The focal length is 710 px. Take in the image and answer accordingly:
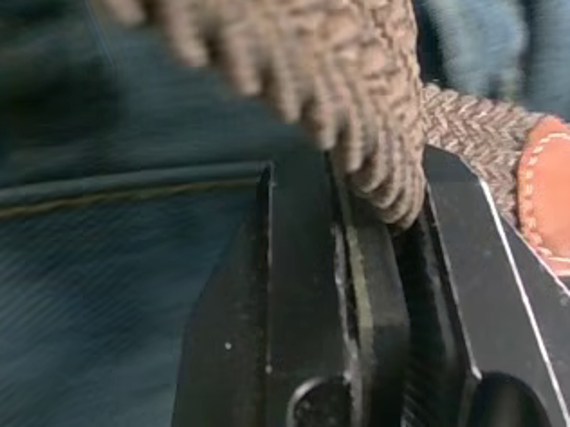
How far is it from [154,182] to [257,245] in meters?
0.043

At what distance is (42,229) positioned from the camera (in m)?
0.103

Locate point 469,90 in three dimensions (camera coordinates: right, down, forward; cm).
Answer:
(4.0, -2.7, 15.0)

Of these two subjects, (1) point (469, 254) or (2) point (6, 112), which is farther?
(2) point (6, 112)

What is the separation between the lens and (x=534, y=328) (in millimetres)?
63

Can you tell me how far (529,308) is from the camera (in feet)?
0.211

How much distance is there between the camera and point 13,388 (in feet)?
0.338

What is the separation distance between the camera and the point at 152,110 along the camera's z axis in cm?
10.5

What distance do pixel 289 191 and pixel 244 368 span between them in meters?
0.021

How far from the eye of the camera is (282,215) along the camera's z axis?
0.071m

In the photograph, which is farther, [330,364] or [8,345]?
[8,345]

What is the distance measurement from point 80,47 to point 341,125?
0.056m

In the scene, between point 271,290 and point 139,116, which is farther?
point 139,116

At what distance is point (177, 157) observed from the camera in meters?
0.109

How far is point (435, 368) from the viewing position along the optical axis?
64 mm

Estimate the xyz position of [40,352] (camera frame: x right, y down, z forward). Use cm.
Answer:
(-3.5, 1.9, 10.4)

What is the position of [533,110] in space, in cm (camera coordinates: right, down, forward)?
(5.8, -2.4, 16.2)

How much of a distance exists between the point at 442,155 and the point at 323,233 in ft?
0.063

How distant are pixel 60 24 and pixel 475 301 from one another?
0.228 ft

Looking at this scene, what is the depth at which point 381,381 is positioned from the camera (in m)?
0.064

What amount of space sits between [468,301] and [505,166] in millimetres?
74
